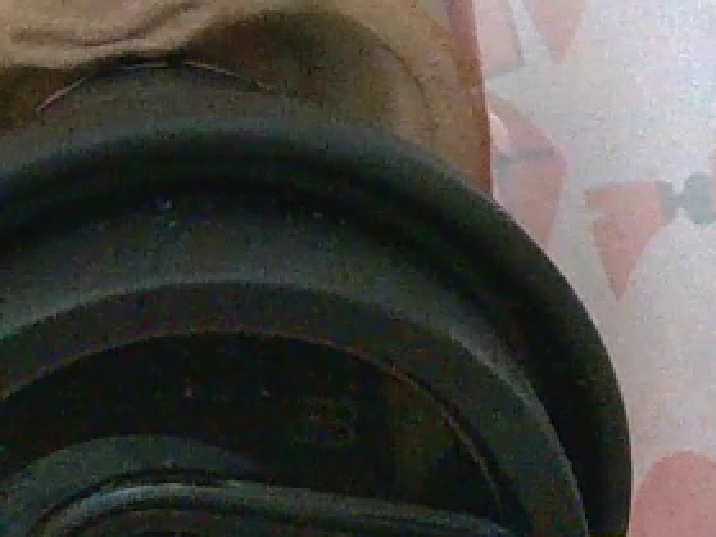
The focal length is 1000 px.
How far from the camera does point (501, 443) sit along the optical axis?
84 millimetres

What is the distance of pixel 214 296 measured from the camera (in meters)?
0.074

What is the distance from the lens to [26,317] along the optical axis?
73mm

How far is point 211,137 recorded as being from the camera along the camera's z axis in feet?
0.269

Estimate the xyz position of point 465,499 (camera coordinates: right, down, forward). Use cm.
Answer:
(0.9, 1.9, 8.8)

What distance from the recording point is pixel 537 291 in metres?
0.094

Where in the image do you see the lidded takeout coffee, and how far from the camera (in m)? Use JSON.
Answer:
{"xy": [198, 443], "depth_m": 0.081}

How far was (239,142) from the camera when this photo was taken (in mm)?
83

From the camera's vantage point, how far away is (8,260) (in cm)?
7.9

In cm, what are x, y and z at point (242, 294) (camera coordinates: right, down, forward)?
(-0.9, 0.2, 7.5)

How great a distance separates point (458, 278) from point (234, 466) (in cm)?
2.5

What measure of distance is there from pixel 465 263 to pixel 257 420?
0.078 ft

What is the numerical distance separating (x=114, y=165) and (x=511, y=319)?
0.039 meters

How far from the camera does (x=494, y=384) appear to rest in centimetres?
8.2

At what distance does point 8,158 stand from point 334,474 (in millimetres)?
38
